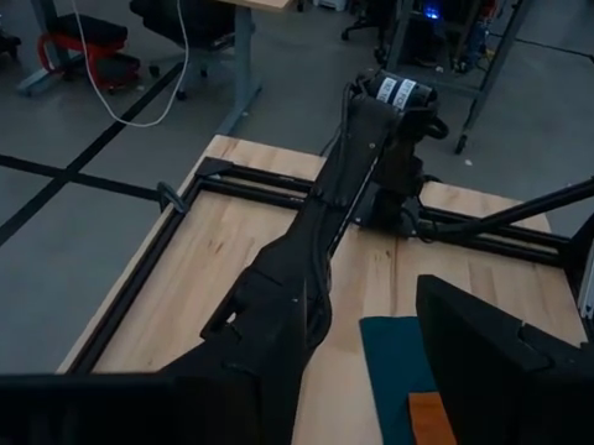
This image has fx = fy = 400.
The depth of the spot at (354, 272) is 0.69 m.
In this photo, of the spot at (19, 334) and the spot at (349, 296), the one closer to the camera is the spot at (349, 296).
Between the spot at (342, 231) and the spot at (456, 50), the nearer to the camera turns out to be the spot at (342, 231).
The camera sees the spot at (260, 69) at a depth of 3.12 m.
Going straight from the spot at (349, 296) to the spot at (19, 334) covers 1.35 m.
